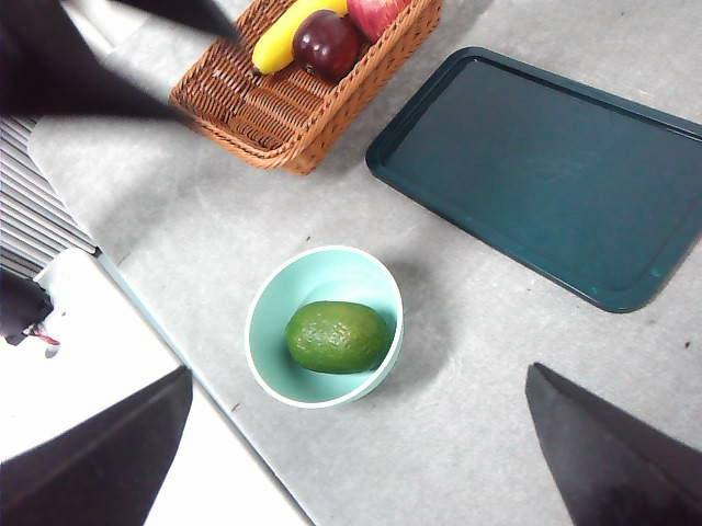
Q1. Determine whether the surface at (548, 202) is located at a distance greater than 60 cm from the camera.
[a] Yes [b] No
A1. [b] No

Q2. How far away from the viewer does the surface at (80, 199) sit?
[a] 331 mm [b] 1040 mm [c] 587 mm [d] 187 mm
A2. [c] 587 mm

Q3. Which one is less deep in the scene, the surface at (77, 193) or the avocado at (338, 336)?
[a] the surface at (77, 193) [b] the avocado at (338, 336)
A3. [b] the avocado at (338, 336)

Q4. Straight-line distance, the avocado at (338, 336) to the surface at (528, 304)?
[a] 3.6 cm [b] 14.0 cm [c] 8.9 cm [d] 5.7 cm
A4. [b] 14.0 cm

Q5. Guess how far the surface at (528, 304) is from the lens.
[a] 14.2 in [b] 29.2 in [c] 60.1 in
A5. [a] 14.2 in

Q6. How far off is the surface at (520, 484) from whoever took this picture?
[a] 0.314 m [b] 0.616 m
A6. [a] 0.314 m

